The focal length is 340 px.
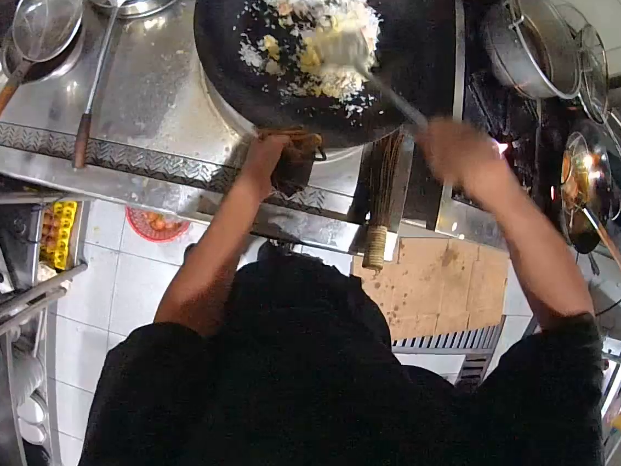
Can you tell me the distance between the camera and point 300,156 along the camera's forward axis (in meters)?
0.504

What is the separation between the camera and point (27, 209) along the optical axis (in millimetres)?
754

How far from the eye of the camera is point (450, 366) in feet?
5.463

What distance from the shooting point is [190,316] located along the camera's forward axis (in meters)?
0.378

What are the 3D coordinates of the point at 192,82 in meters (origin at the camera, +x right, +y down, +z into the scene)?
(-0.245, -0.321, 0.636)

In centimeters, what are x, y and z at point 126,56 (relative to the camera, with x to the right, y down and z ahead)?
(-39.1, -38.8, 58.6)

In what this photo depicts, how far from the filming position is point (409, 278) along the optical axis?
1571mm

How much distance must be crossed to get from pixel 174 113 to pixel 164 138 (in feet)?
0.193

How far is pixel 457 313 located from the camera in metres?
1.656

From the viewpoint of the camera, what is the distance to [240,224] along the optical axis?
448mm

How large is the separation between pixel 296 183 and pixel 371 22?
41.0 cm

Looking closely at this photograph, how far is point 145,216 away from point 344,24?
951 millimetres

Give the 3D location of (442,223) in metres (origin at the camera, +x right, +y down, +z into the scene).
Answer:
(0.296, -0.018, 0.714)

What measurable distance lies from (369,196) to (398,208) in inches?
2.77

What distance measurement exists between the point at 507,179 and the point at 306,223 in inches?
17.45

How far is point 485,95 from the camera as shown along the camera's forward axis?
0.694 m

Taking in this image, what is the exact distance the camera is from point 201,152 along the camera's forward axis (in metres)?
0.655

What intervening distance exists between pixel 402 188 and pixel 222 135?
41.0 centimetres
